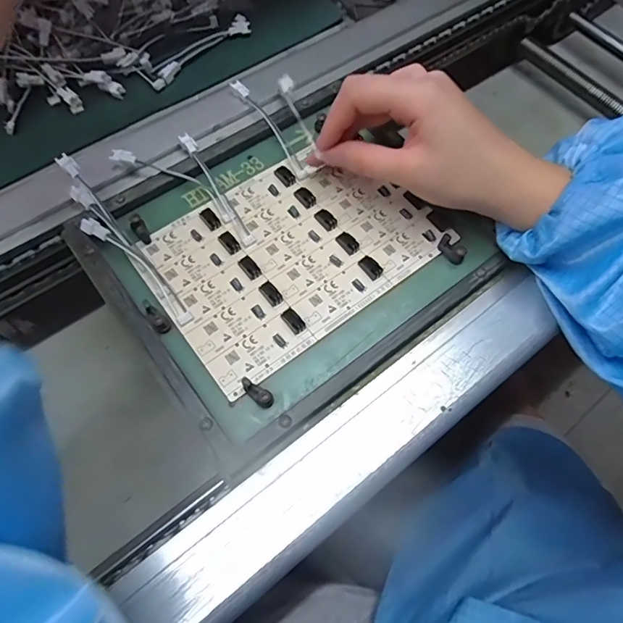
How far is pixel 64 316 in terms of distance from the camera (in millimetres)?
402

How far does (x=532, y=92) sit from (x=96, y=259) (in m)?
0.503

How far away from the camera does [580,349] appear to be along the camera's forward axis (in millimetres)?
278

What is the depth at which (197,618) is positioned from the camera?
215 millimetres

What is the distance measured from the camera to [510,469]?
515mm

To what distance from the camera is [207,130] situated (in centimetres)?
34.6

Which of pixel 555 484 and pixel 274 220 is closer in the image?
pixel 274 220

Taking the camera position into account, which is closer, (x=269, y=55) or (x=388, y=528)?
(x=269, y=55)

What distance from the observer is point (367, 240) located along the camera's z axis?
0.320 meters

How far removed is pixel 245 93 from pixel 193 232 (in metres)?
0.124

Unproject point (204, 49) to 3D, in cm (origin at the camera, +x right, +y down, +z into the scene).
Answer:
(-8.9, -21.8, 38.1)

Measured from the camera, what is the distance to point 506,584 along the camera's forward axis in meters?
0.392

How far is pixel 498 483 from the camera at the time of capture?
1.627 feet

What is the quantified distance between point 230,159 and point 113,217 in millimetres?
96

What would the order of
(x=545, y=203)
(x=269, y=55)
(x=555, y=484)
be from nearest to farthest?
(x=545, y=203)
(x=269, y=55)
(x=555, y=484)

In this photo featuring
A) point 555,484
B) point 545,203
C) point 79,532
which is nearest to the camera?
point 545,203

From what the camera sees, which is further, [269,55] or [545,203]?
[269,55]

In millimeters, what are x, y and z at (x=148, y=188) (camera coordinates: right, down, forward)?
(-113, -85, 316)

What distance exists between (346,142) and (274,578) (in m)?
0.252

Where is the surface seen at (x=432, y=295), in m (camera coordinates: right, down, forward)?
(0.080, -0.010, 0.303)

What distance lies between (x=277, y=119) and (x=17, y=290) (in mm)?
226

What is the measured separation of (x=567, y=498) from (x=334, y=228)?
38.8 centimetres

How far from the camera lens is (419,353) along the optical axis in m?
0.282
